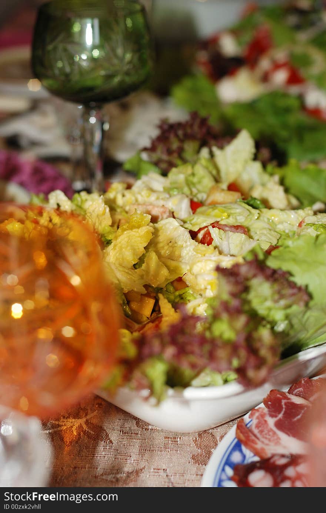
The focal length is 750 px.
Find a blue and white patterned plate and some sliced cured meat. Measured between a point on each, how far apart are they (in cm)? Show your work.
Blue and white patterned plate: at (226, 460), depth: about 50.0 cm
Sliced cured meat: at (273, 472), depth: about 48.8 cm
Difference across the image: about 3.0 cm
Depth difference = 50.0 - 48.8 = 1.2 cm
Straight-line distance = sqrt(difference across the image^2 + depth difference^2) = sqrt(3.0^2 + 1.2^2) = 3.2 cm
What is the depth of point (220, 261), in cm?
54.6
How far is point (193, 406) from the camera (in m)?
0.50
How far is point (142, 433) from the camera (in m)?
0.55
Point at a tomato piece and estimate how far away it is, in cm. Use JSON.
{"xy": [217, 225], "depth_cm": 59.0}
